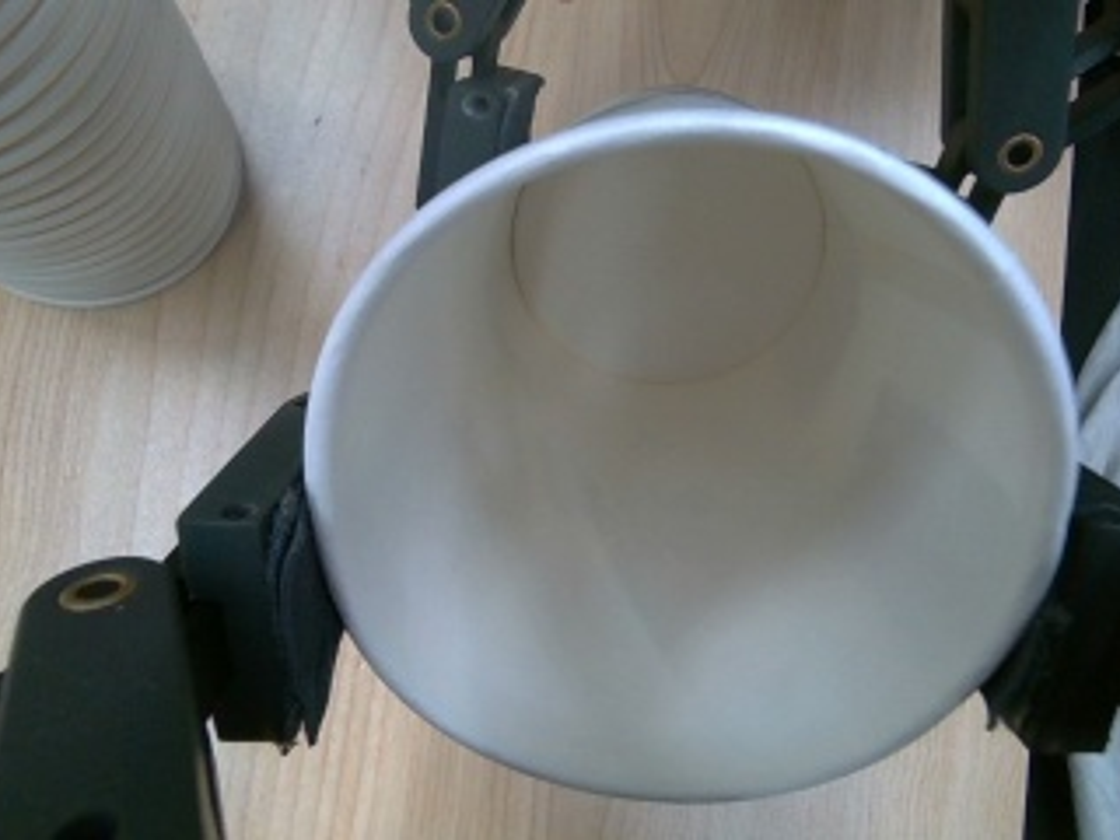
sensor-to-cup at column 691, row 449 distance:
12.9 cm
required jaw opening for the cup at column 691, row 449:
7.1 cm
